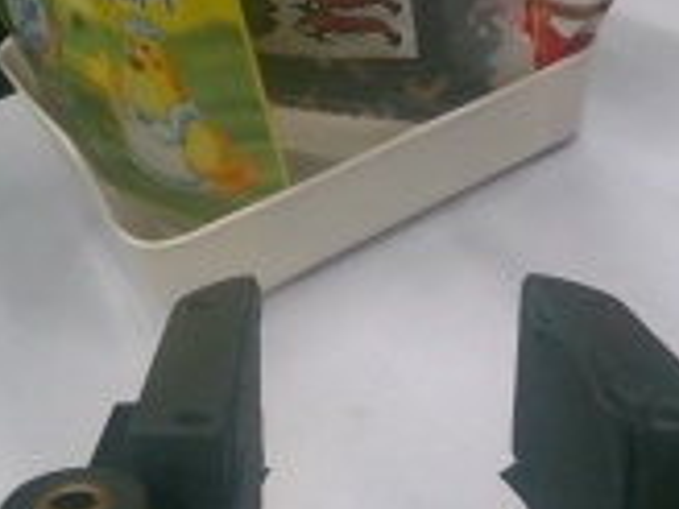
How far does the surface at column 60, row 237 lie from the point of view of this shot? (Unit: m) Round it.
0.43 m
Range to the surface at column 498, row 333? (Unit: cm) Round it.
34 cm
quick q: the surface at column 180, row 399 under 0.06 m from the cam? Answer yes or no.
No
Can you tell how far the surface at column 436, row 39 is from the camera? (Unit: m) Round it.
0.35 m
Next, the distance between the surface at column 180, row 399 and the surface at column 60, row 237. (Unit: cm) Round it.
37 cm
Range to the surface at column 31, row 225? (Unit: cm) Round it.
44 cm
